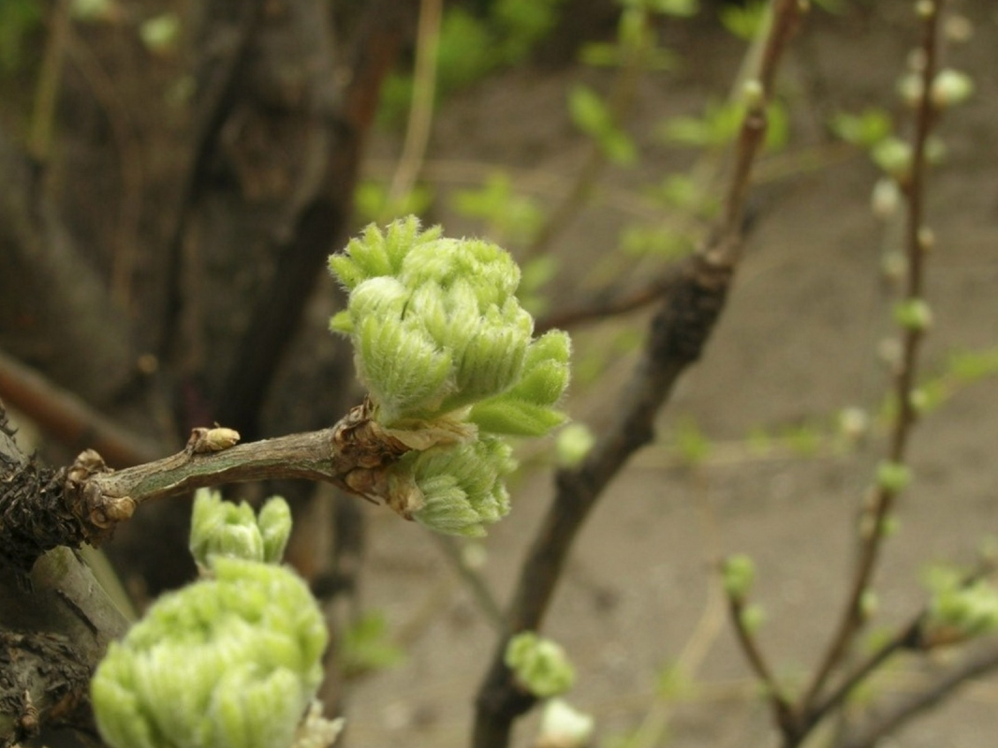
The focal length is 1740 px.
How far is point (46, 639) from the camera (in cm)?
17.1
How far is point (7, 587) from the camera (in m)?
0.17
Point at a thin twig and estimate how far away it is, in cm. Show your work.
Location: (235, 464)
Edges: (66, 492), (405, 445)
Apparent span = √((405 - 66)² + (492 - 445)²) = 342 px
Actual span ≈ 3.3 cm
Depth = focal length · actual span / apparent span = 1740 · 3.3 / 342 = 16.8 cm
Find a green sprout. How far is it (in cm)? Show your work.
Location: (447, 368)
Edges: (409, 217), (483, 534)
Apparent span = √((483 - 409)² + (534 - 217)²) = 326 px
Actual span ≈ 3.1 cm
Depth = focal length · actual span / apparent span = 1740 · 3.1 / 326 = 16.5 cm
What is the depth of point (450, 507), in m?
0.17
